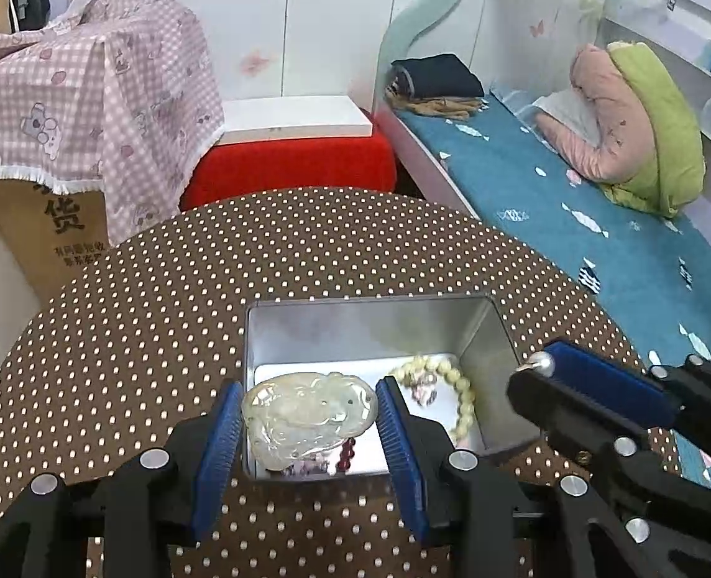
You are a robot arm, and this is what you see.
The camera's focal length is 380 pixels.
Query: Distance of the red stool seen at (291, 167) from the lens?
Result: 120.9 cm
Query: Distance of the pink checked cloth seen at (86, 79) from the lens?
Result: 49.4 cm
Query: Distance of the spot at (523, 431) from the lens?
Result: 18.3 cm
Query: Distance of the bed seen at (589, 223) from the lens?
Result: 97.9 cm
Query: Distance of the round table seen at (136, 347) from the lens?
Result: 24.1 cm
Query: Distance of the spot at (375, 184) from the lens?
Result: 137.3 cm
